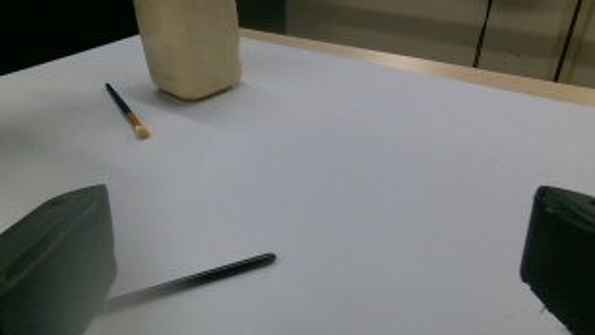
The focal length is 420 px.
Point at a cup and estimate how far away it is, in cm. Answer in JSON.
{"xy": [183, 2], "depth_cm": 38.3}
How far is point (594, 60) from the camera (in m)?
1.28
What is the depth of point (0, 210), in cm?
29.9
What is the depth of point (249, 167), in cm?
32.6
